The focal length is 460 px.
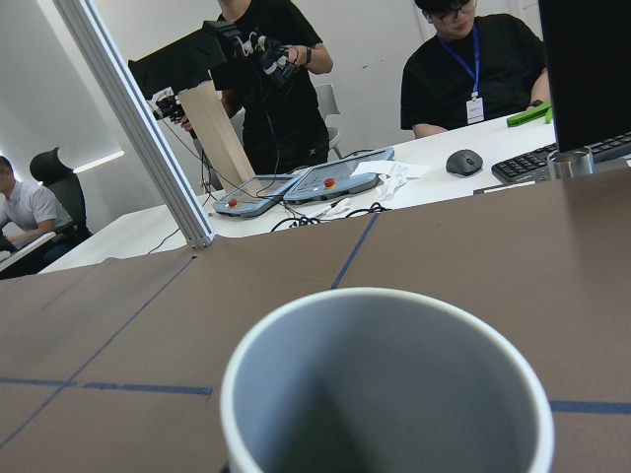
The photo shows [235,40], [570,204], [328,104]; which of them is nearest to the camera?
[570,204]

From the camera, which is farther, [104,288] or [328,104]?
[328,104]

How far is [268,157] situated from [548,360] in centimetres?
159.5

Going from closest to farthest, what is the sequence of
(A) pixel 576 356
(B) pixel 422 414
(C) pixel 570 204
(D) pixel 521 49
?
1. (B) pixel 422 414
2. (A) pixel 576 356
3. (C) pixel 570 204
4. (D) pixel 521 49

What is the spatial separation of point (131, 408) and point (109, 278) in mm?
566

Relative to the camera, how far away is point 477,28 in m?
1.621

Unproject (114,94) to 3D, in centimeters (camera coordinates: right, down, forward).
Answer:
(-36.7, -25.6, 82.8)

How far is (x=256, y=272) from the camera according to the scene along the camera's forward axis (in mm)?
772

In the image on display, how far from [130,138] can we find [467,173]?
715 mm

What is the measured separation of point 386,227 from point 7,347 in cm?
81.1

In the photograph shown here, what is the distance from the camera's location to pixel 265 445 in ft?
0.465

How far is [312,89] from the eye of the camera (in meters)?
1.935

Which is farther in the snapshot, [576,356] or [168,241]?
[168,241]

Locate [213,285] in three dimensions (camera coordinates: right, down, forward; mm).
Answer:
(-181, 88, 799)

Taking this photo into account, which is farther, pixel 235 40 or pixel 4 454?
pixel 235 40

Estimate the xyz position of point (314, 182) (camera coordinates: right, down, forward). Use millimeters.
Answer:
(-8, -153, 1332)

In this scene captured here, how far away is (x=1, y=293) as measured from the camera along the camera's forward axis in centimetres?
134.0

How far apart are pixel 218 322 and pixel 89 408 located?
199 mm

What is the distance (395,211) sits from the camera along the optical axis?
0.767 metres

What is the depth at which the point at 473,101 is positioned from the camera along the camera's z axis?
1.586 m

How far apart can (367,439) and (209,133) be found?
5.040 ft

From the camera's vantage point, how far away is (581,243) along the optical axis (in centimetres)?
50.6

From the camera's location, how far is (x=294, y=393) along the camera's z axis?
0.154 m
